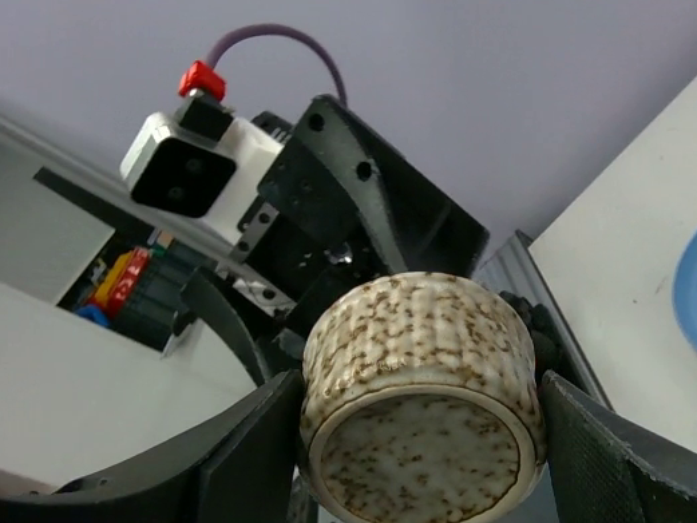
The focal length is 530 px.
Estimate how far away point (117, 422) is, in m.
2.425
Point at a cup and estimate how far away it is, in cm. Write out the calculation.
Pixel: (422, 356)
Edges: (303, 404), (541, 404)
Size in pixels = 541 - 303 = 238 px
Actual size ≈ 5.8 cm
Depth = focal length · actual size / size in pixels = 530 · 5.8 / 238 = 12.9 cm
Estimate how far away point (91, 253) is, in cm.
285.1
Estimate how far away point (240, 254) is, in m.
0.271
